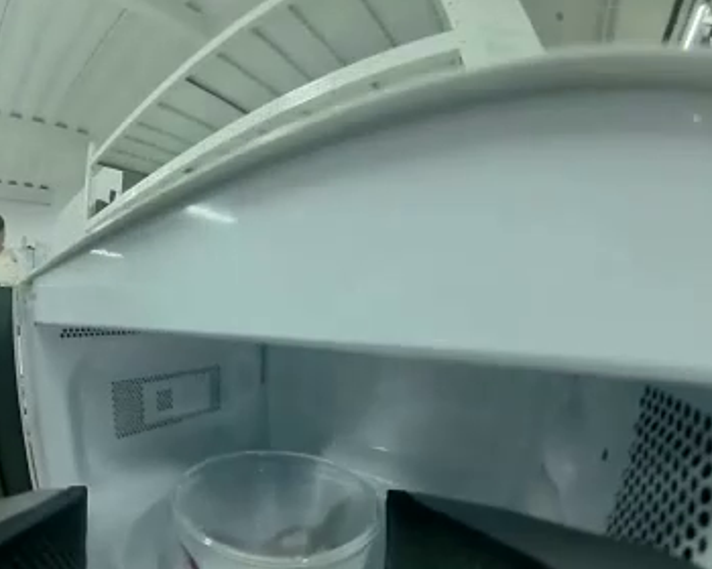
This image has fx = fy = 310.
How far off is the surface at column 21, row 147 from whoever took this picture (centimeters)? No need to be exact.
202 centimeters
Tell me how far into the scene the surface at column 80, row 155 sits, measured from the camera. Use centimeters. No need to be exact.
240 centimeters
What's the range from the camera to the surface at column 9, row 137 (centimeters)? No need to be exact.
158 centimeters
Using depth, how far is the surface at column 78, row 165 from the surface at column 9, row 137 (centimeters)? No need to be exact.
106 centimeters
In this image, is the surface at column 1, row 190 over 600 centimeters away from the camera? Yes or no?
no
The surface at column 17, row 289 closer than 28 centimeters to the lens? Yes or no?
yes
